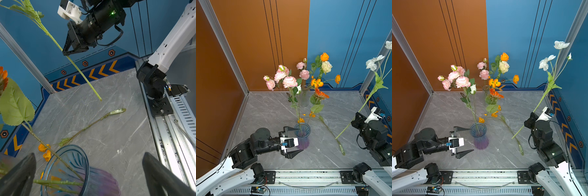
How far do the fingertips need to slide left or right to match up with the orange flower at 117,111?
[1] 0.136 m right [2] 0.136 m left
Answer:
1
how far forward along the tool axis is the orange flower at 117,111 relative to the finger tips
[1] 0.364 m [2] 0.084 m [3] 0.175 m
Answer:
1
